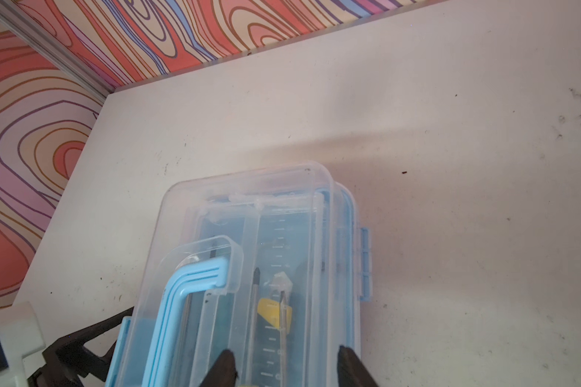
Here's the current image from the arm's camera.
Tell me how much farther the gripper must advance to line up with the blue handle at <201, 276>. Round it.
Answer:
7 centimeters
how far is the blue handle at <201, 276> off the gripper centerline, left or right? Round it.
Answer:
left by 5 centimeters
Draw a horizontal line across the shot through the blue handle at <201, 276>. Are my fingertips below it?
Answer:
yes
